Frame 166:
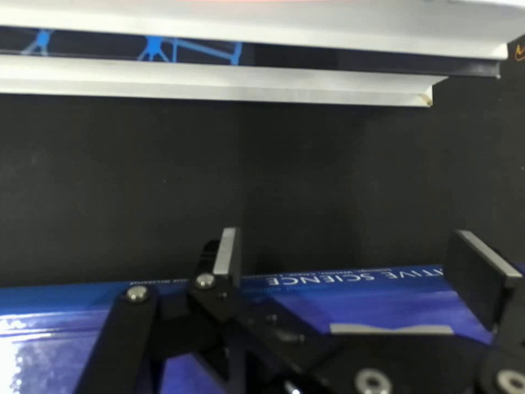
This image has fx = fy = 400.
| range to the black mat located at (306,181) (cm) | 19 |
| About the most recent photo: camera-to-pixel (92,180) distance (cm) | 18 |
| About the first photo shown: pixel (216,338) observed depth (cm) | 11 |
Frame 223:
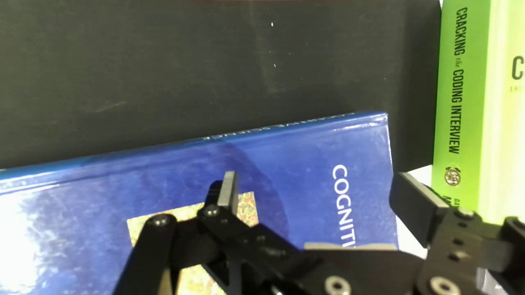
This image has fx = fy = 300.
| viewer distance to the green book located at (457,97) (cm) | 25 |
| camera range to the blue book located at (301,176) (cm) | 19 |
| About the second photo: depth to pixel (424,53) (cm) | 26 |
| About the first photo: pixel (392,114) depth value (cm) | 20 |
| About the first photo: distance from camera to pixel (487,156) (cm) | 21 |
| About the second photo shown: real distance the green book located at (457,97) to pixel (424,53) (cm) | 5 |
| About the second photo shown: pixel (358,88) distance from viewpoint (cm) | 25 |
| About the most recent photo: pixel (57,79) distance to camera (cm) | 19 |
